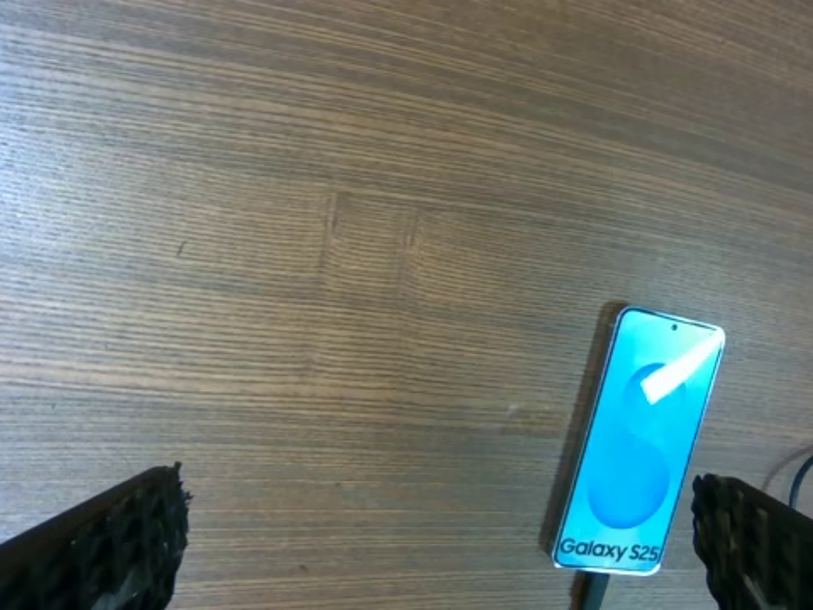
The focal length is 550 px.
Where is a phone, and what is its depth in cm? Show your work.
Position in the image: (663, 358)
Edge pixels: (602, 572), (674, 317)
Size in pixels = √((674 - 602)² + (572 - 317)²) = 265 px
True size ≈ 14.6 cm
Depth = focal length · true size / size in pixels = 550 · 14.6 / 265 = 30.3 cm
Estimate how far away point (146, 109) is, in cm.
22.0
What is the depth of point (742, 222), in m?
0.309
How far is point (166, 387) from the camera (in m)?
0.236
